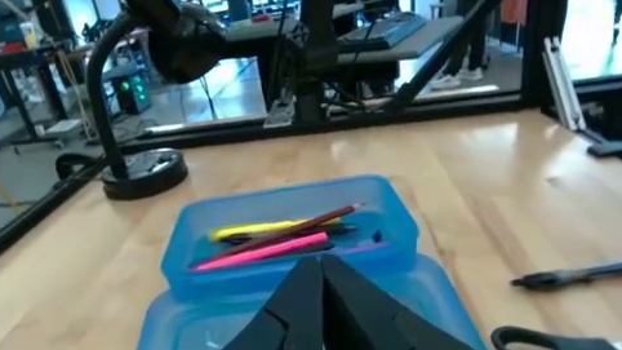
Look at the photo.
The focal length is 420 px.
[request] How far does the surface at x=389, y=176 lie from the point of view of this shot, in inches? Roughly is fine.
[reply] 21 inches
[request] Camera distance of the surface at x=98, y=255, in inches? Roughly is fine.
[reply] 18 inches
[request] What distance separates the surface at x=542, y=296 from the camera, in inches? Roughly is fine.
[reply] 12 inches
[request] the depth at the surface at x=191, y=20, in inches? Roughly is fine.
[reply] 23 inches
[request] does the surface at x=559, y=23 exceed 10 inches in distance from the camera
[reply] yes
[request] Estimate the camera's range to the surface at x=427, y=291. [inches] Roughly is fine.
[reply] 12 inches
[request] how far the surface at x=542, y=296 from the surface at x=98, y=255
[inches] Roughly is fine.
[reply] 17 inches
